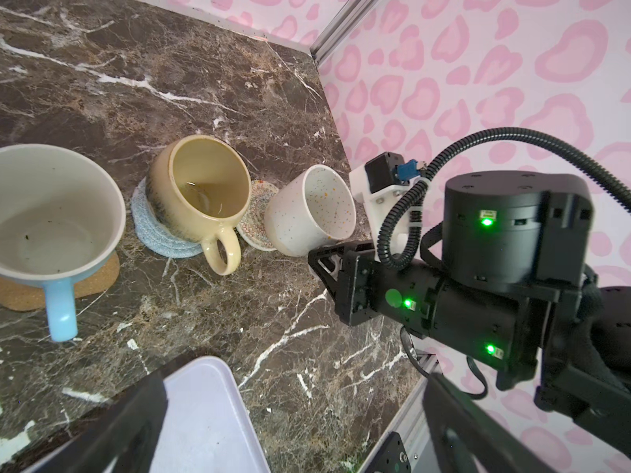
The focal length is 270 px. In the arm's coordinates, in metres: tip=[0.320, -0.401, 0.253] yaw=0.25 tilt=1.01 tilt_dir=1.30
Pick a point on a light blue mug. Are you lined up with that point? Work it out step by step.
Light blue mug: at (34, 213)
Where the gripper would land, going straight down: (142, 361)
Offset right in the image ≈ -0.109 m
Offset up in the image ≈ 0.118 m
Image right, in the arm's axes = (cos(yaw), sin(yaw)) = (cos(0.25), sin(0.25)) = (0.969, 0.247)
Image up, in the arm's axes = (-sin(yaw), cos(yaw)) = (-0.247, 0.969)
Move = offset right × image right + offset up × image up = -0.109 × (0.969, 0.247) + 0.118 × (-0.247, 0.969) = (-0.135, 0.087) m
New position = tip + move = (0.320, -0.401) + (-0.135, 0.087) = (0.185, -0.314) m
Length of the move = √((-0.135)² + 0.087²) = 0.161 m
Lined up (within 0.02 m)? 0.161 ≥ 0.02, so no
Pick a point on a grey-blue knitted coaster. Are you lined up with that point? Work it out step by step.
Grey-blue knitted coaster: at (153, 238)
Where the gripper would land, going straight down: (142, 361)
Offset right in the image ≈ -0.012 m (as if seen from straight overhead; perspective puts the point's pixel right of the landing spot)
Offset up in the image ≈ 0.120 m
Image right, in the arm's axes = (cos(yaw), sin(yaw)) = (cos(0.25), sin(0.25)) = (0.969, 0.247)
Image up, in the arm's axes = (-sin(yaw), cos(yaw)) = (-0.247, 0.969)
Move = offset right × image right + offset up × image up = -0.012 × (0.969, 0.247) + 0.120 × (-0.247, 0.969) = (-0.041, 0.113) m
New position = tip + move = (0.320, -0.401) + (-0.041, 0.113) = (0.279, -0.288) m
Length of the move = √((-0.041)² + 0.113²) = 0.120 m
Lined up (within 0.02 m)? 0.120 ≥ 0.02, so no
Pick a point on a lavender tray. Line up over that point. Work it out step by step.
Lavender tray: at (207, 409)
Where the gripper would land, going straight down: (142, 361)
Offset right in the image ≈ 0.071 m
Offset up in the image ≈ -0.048 m
Image right, in the arm's axes = (cos(yaw), sin(yaw)) = (cos(0.25), sin(0.25)) = (0.969, 0.247)
Image up, in the arm's axes = (-sin(yaw), cos(yaw)) = (-0.247, 0.969)
Move = offset right × image right + offset up × image up = 0.071 × (0.969, 0.247) + (-0.048) × (-0.247, 0.969) = (0.081, -0.029) m
New position = tip + move = (0.320, -0.401) + (0.081, -0.029) = (0.401, -0.430) m
Length of the move = √(0.081² + (-0.029)²) = 0.086 m
Already lined up (within 0.02 m)? 0.086 ≥ 0.02, so no
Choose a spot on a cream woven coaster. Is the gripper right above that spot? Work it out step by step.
Cream woven coaster: at (255, 225)
Where the gripper would land, going straight down: (142, 361)
Offset right in the image ≈ 0.117 m
Offset up in the image ≈ 0.165 m
Image right, in the arm's axes = (cos(yaw), sin(yaw)) = (cos(0.25), sin(0.25)) = (0.969, 0.247)
Image up, in the arm's axes = (-sin(yaw), cos(yaw)) = (-0.247, 0.969)
Move = offset right × image right + offset up × image up = 0.117 × (0.969, 0.247) + 0.165 × (-0.247, 0.969) = (0.073, 0.189) m
New position = tip + move = (0.320, -0.401) + (0.073, 0.189) = (0.393, -0.212) m
Length of the move = √(0.073² + 0.189²) = 0.203 m
Lined up (within 0.02 m)? 0.203 ≥ 0.02, so no
